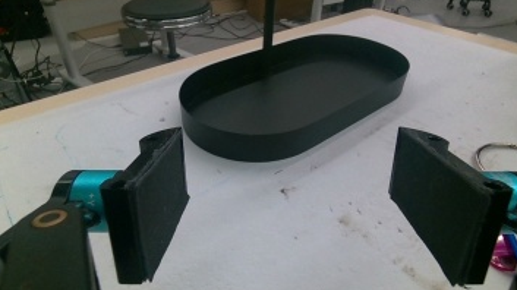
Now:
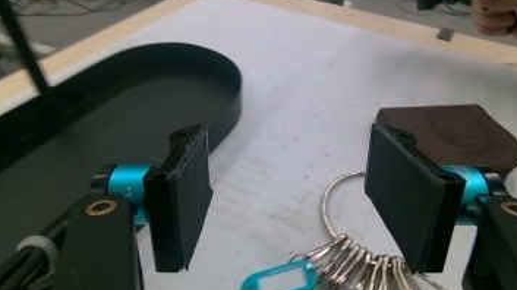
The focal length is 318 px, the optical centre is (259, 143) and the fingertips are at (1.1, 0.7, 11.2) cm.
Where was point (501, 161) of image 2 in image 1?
out of view
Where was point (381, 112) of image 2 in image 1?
out of view
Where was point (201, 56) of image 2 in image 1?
[372, 48]
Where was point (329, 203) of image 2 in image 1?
[480, 157]
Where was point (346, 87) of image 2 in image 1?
[499, 91]
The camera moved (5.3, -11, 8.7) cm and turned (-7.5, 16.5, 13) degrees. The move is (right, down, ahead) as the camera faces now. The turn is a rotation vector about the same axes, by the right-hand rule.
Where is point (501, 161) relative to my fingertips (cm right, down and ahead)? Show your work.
Same point in image 1: out of view, so can't triangulate
Depth by eye ~ 24.5 cm
Right of the camera ~ 18.9 cm
Down from the camera ~ 1.4 cm
From the fingertips = (right, down, depth) - fingertips = (18.9, 1.4, 24.5) - (1.1, 0.7, 11.2) = (17.8, 0.7, 13.3) cm
Between the fingers? no
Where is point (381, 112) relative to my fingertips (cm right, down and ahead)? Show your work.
Same point in image 1: out of view, so can't triangulate
Depth by eye ~ 29.0 cm
Right of the camera = (x - centre x) * depth / focal length = (381 - 259) * 29.0 / 318 = 11.1 cm
Down from the camera = (y - centre y) * depth / focal length = (112 - 143) * 29.0 / 318 = -2.8 cm
From the fingertips = (right, down, depth) - fingertips = (11.1, -2.8, 29.0) - (1.1, 0.7, 11.2) = (10.0, -3.5, 17.8) cm
Between the fingers? no
